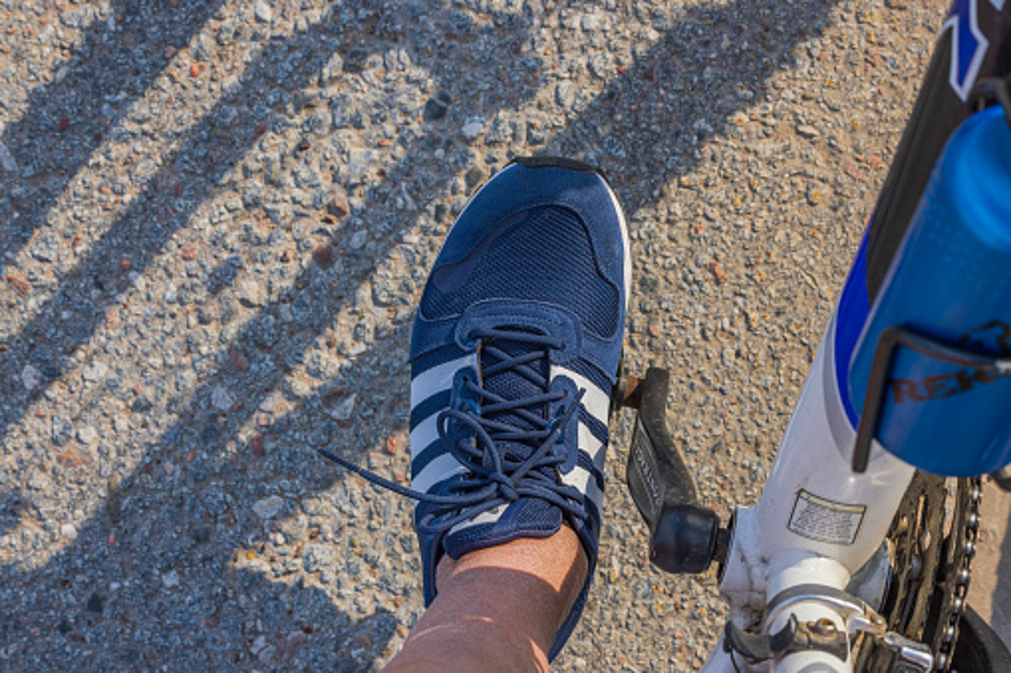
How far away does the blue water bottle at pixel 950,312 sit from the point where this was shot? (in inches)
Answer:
17.6 inches
